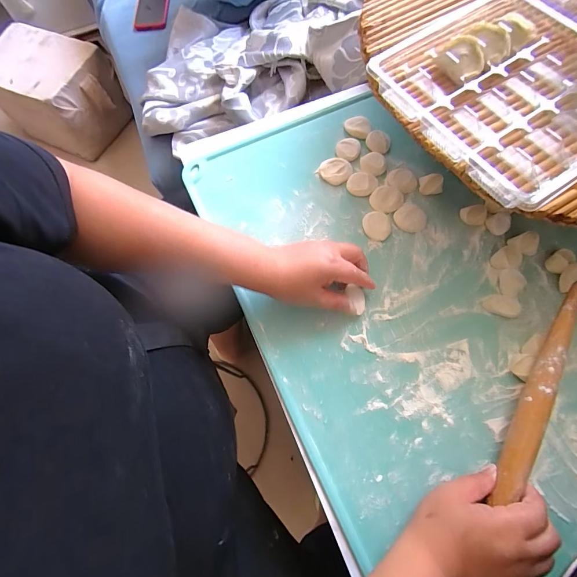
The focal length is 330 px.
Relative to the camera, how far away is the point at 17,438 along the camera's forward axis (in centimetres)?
14.8

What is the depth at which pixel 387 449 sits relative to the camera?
34.0 cm

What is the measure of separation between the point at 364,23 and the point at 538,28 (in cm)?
18.1

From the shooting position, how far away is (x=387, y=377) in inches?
14.33

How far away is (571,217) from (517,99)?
0.14 metres

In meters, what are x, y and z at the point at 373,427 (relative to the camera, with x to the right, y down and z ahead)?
(0.089, 0.145, 0.347)

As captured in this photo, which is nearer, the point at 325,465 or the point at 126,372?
the point at 126,372

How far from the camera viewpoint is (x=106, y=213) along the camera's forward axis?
29.9cm

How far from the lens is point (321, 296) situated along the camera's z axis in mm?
347

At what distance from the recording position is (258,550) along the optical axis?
1.209 ft

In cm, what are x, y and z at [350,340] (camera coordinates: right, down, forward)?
(7.0, 5.9, 37.9)

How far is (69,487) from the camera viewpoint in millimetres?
155

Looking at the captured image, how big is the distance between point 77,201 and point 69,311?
144 millimetres

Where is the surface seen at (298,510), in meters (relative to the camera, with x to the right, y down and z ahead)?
(0.023, 0.528, 0.792)

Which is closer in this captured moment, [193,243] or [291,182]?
[193,243]

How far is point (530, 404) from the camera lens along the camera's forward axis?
32.1cm

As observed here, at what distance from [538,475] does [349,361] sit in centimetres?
21.1

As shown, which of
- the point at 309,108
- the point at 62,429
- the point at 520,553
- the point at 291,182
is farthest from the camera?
the point at 309,108

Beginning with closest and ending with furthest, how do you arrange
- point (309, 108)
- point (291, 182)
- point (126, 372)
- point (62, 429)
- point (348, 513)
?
point (62, 429) < point (126, 372) < point (348, 513) < point (291, 182) < point (309, 108)

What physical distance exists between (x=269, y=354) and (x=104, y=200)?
0.22 m

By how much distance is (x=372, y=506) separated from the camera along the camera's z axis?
0.32 metres

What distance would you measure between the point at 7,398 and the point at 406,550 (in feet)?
1.00

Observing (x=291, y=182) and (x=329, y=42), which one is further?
(x=329, y=42)
